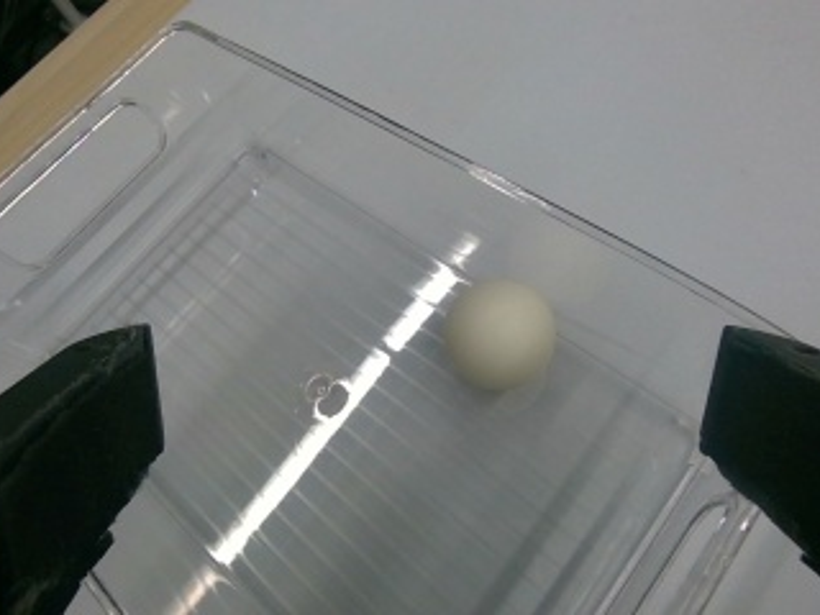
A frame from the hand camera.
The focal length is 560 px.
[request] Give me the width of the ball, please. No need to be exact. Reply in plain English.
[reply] 4 centimetres, roughly.
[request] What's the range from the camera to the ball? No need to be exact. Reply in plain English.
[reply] Its depth is about 20 centimetres.
